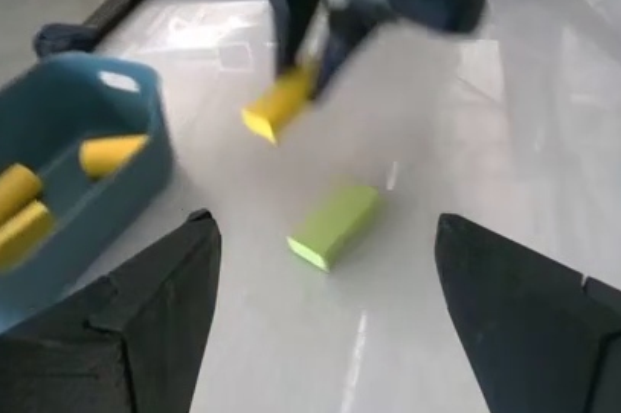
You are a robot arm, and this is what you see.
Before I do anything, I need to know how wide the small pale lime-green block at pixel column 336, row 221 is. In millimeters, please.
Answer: About 28 mm across.
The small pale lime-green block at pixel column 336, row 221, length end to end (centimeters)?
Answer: 6.3 cm or so.
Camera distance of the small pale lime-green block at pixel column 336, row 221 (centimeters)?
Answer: It's about 31.5 cm away.
